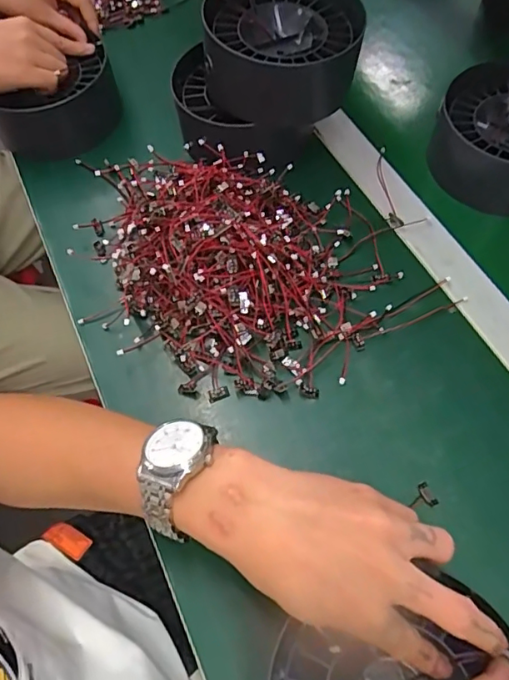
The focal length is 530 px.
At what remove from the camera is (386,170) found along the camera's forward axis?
0.531m

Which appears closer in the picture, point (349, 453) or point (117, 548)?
point (349, 453)

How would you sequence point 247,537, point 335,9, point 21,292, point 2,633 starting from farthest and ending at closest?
point 21,292 > point 335,9 > point 2,633 > point 247,537

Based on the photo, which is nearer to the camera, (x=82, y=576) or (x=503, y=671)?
(x=503, y=671)

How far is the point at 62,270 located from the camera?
48.4 cm

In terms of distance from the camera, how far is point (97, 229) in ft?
1.626

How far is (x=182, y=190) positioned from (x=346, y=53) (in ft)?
0.587

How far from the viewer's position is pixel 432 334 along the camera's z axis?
444 mm

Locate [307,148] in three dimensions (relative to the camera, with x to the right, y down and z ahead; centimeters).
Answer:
(5.7, -20.6, 56.8)

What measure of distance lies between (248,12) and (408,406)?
382 millimetres

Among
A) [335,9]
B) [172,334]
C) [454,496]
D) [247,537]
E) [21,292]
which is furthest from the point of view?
[21,292]

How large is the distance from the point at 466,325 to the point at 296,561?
10.51 inches

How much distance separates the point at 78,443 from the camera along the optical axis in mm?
324

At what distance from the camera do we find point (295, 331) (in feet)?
1.451

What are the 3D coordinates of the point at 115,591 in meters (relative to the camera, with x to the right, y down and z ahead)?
(-0.127, 0.228, 0.490)

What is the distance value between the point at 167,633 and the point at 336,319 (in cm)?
31.6

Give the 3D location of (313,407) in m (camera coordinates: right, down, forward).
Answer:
(0.046, 0.052, 0.418)

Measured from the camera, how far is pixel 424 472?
392 mm

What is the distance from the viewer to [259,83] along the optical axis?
1.502 ft

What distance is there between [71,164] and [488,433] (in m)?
0.478

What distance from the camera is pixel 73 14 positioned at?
1.903 feet

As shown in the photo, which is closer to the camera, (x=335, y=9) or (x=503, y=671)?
(x=503, y=671)

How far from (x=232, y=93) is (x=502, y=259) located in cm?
34.8
